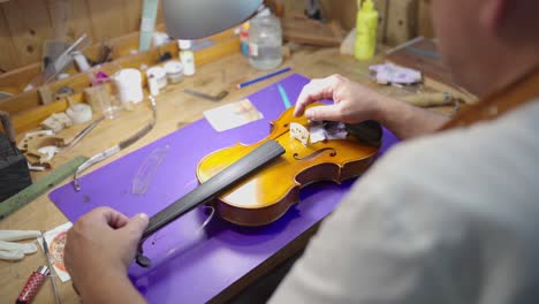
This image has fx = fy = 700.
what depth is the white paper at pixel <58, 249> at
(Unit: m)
I'd say 1.235 meters.
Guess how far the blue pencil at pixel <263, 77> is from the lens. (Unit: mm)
I'd estimate 1684 millimeters.
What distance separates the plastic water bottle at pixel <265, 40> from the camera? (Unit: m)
That's 1.739 meters.
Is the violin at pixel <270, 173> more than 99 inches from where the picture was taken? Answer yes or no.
no
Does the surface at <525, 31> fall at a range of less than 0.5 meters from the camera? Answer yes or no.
no
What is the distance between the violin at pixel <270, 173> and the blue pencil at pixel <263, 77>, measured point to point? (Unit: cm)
Looks like 47.1 centimeters.
